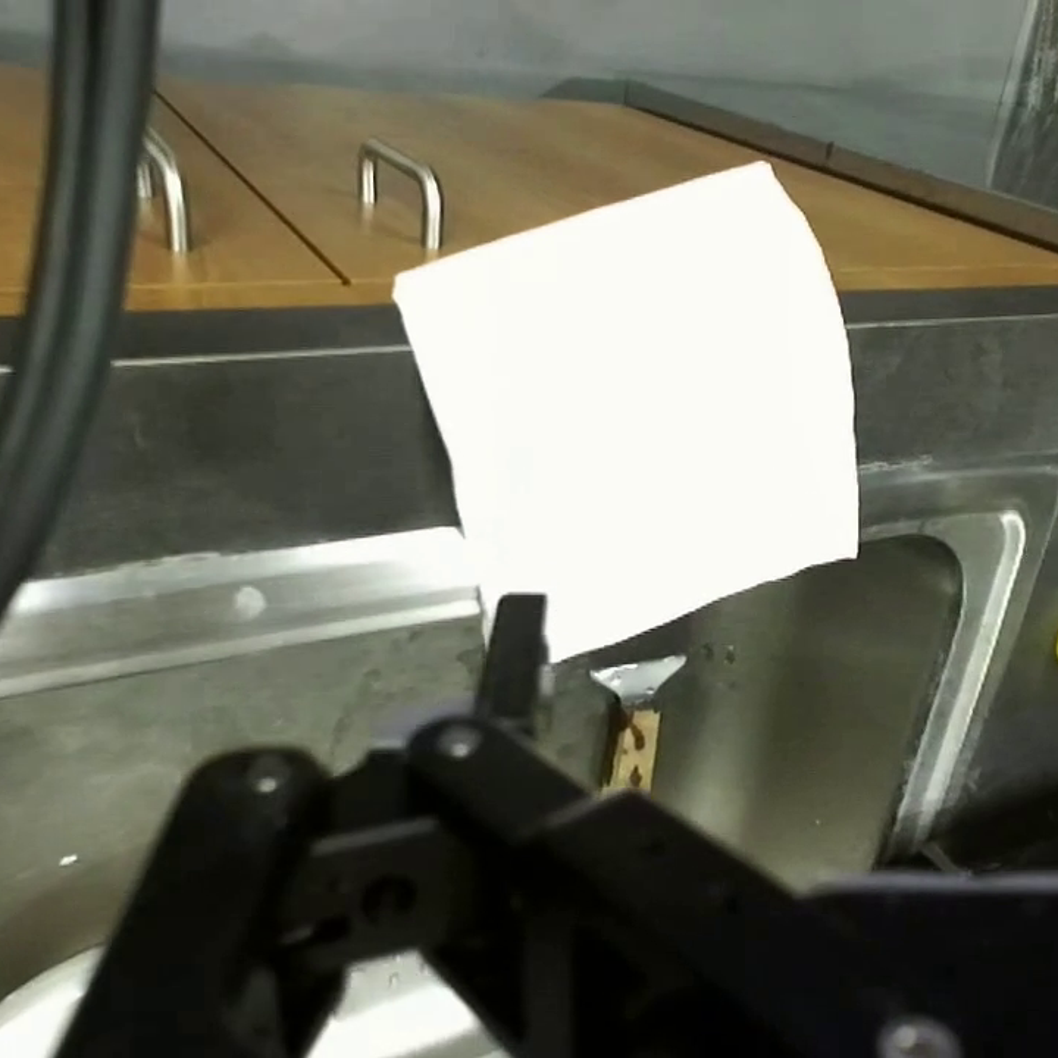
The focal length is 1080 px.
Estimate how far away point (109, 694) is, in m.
0.44
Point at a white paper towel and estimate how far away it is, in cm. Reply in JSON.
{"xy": [628, 335], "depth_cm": 33.0}
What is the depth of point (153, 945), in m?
0.09
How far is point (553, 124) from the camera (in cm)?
93.3
